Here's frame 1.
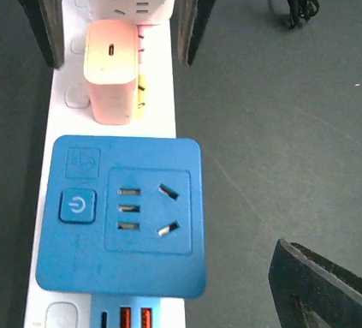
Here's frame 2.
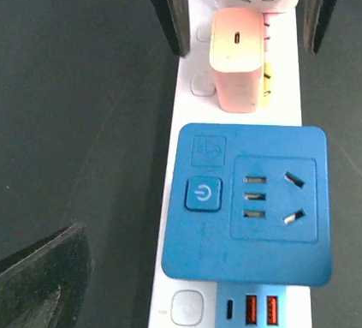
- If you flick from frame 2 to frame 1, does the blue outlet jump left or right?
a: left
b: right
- a
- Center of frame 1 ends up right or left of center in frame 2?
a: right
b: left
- a
